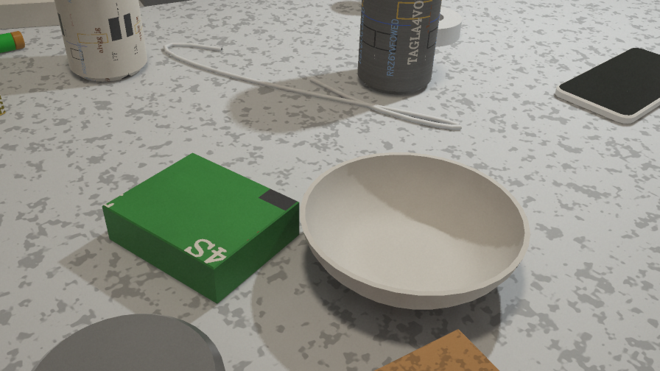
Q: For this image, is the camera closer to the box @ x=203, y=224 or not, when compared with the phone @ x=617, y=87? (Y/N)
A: Y
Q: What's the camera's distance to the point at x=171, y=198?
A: 37.9 centimetres
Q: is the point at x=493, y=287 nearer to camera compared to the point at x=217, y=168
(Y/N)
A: Y
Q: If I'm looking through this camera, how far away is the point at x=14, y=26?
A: 64.9 centimetres
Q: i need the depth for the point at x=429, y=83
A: 57.6 centimetres
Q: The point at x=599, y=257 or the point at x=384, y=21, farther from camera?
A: the point at x=384, y=21
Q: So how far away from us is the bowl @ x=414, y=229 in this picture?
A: 39.8 centimetres
